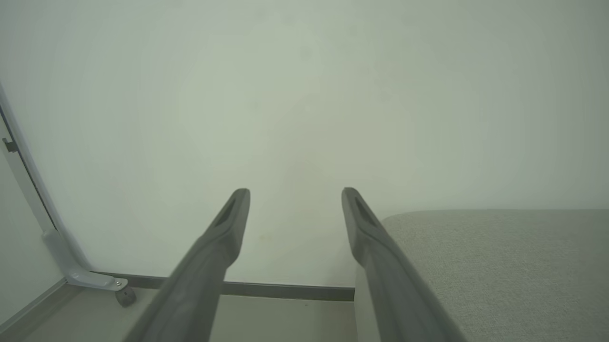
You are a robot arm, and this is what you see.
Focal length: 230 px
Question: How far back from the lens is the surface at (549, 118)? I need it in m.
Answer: 0.41 meters

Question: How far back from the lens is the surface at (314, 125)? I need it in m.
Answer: 0.47 meters

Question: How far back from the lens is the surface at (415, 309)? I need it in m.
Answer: 0.06 meters

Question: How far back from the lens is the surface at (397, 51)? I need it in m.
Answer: 0.40 meters

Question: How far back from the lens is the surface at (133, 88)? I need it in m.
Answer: 0.49 meters

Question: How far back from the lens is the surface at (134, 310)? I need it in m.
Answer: 0.66 meters

